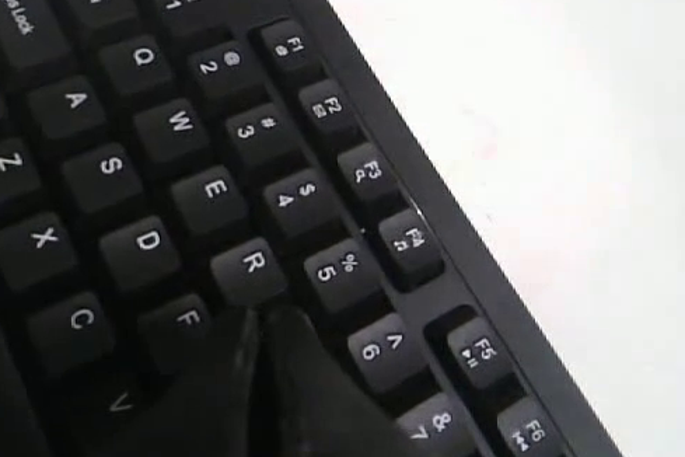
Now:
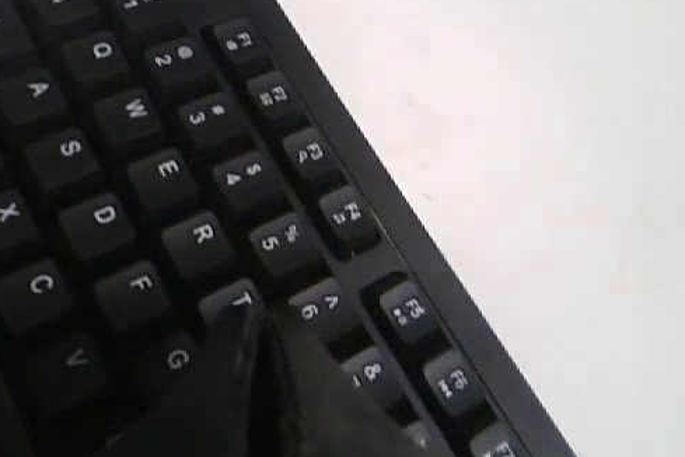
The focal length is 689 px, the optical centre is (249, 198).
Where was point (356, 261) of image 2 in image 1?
[419, 293]
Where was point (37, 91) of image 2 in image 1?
[74, 102]
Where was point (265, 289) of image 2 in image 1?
[320, 323]
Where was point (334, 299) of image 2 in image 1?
[397, 338]
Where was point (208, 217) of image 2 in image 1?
[259, 244]
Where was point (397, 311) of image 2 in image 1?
[466, 353]
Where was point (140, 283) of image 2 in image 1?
[187, 318]
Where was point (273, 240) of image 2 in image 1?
[330, 270]
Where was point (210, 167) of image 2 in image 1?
[261, 187]
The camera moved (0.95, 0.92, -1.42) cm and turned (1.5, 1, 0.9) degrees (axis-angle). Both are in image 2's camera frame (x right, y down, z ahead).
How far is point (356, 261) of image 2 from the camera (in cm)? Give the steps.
Same point in image 1: (419, 293)
Lens distortion: small
Corrected for the turn = (419, 293) rotated by (-1.5, -1, -0.9) degrees = (409, 308)
Disparity in x = 409 − 356 = 53 px
Pixels from centre = 409 − 249 = 160 px
Depth = (focal length × move right − pixels from centre × move ahead) / disparity = (689 × 0.95 − 160 × (-1.42)) / 53 = (654.55 − (-227.2)) / 53 = 881.75 / 53 = 16.6 cm
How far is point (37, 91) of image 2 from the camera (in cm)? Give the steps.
Same point in image 1: (74, 102)
Lens distortion: small
Corrected for the turn = (74, 102) rotated by (-1.5, -1, -0.9) degrees = (60, 123)
Disparity in y = 123 − 91 = 32 px
Pixels from centre = 123 − 198 = -75 px
Depth = (focal length × move down − pixels from centre × move ahead) / disparity = (689 × 0.92 − (-75) × (-1.42)) / 32 = (633.88 − 106.5) / 32 = 527.38 / 32 = 16.5 cm
